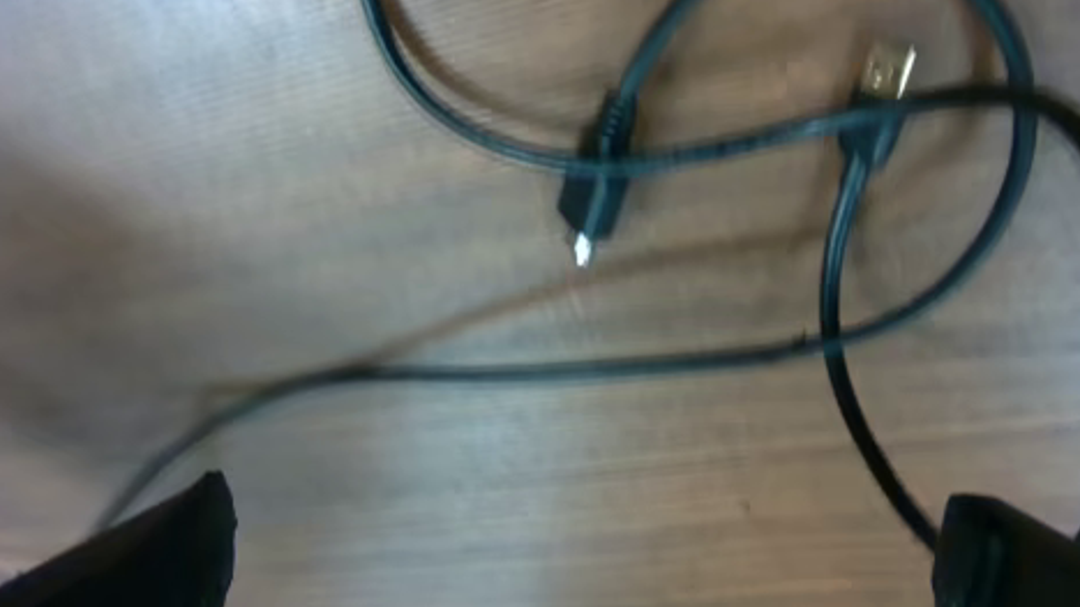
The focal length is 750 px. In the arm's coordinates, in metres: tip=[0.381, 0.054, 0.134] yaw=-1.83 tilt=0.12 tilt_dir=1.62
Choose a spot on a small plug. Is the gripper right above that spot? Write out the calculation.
Small plug: pixel (589, 206)
Spot straight below the gripper: (654, 158)
Gap right in the image ≈ -0.019 m
Gap up in the image ≈ -0.015 m
Image right, in the arm's axes = (cos(yaw), sin(yaw)) = (cos(-1.83), sin(-1.83)) = (-0.256, -0.967)
Image up, in the arm's axes = (-sin(yaw), cos(yaw)) = (0.967, -0.256)
Move = gap right × image right + gap up × image up = -0.019 × (-0.256, -0.967) + (-0.015) × (0.967, -0.256) = (-0.010, 0.022) m
New position = tip + move = (0.381, 0.054) + (-0.010, 0.022) = (0.371, 0.076) m
Length of the move = √((-0.010)² + 0.022²) = 0.024 m
Lined up (within 0.02 m)? 0.024 ≥ 0.02, so no
